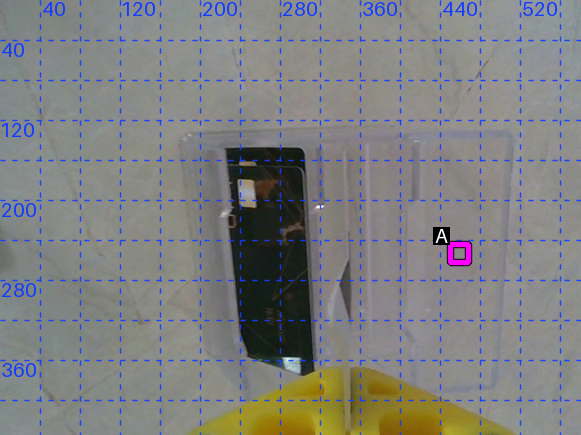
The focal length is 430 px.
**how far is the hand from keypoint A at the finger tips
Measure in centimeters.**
15

